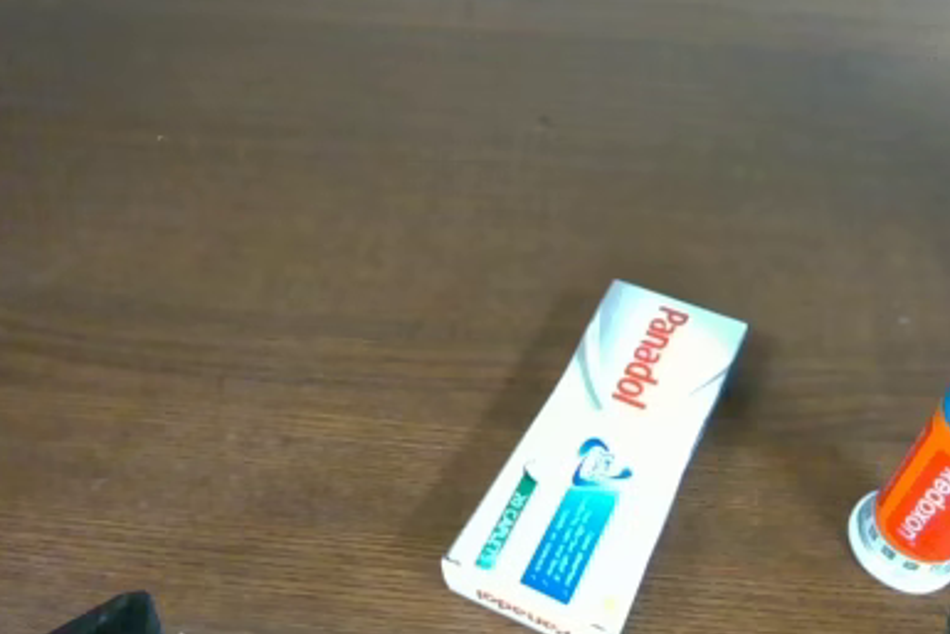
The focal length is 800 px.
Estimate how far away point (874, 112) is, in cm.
41.9
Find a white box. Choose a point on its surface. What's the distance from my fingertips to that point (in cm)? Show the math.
Where the fingertips would meet: pixel (554, 632), depth ≈ 9.5 cm
White box: pixel (546, 558), depth ≈ 21.4 cm
Ahead = object depth − fingertip depth = 21.4 − 9.5 = 11.9 cm
Right of the fingertips ≈ -0.3 cm
Down from the fingertips ≈ 2.2 cm
Distance = √(ahead² + right² + down²) = √(11.9² + (-0.3)² + 2.2²) = 12.1 cm
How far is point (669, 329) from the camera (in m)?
0.27
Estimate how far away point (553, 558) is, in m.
0.21
